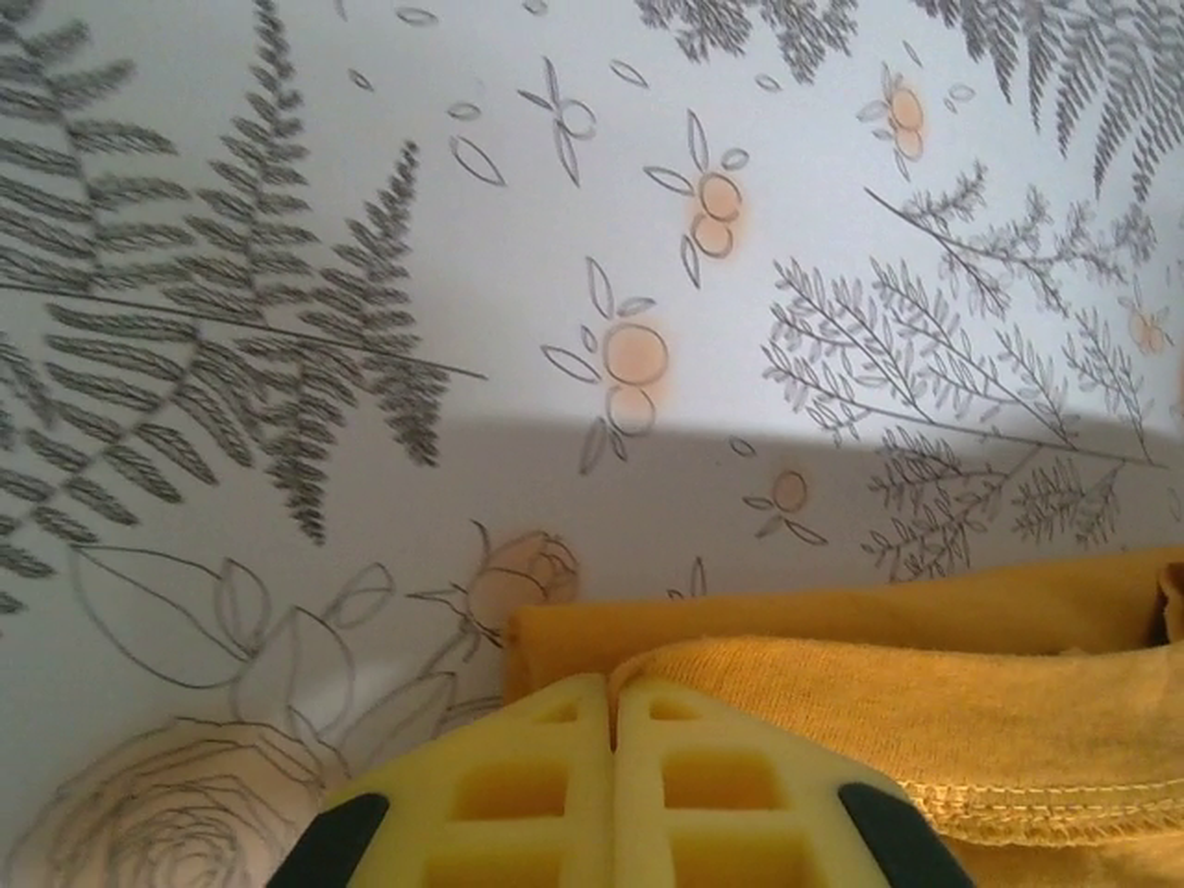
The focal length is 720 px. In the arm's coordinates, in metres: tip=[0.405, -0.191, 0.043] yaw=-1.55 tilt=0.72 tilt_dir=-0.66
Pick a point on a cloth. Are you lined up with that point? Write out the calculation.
Cloth: pixel (1012, 694)
Spot straight below the gripper: (544, 676)
Gap right in the picture: about 0.078 m
Gap up in the picture: about -0.008 m
Picture right, in the arm's axes = (cos(yaw), sin(yaw)) = (cos(-1.55), sin(-1.55)) = (0.021, -1.000)
Picture up, in the arm's axes = (-sin(yaw), cos(yaw)) = (1.000, 0.021)
Move = gap right * picture right + gap up * picture up = 0.078 * (0.021, -1.000) + (-0.008) * (1.000, 0.021) = (-0.006, -0.078) m
Goal = tip + move = (0.405, -0.191) + (-0.006, -0.078) = (0.399, -0.269) m
Length of the move = sqrt((-0.006)^2 + (-0.078)^2) = 0.078 m
Lined up (within 0.02 m)? 0.078 >= 0.02, so no
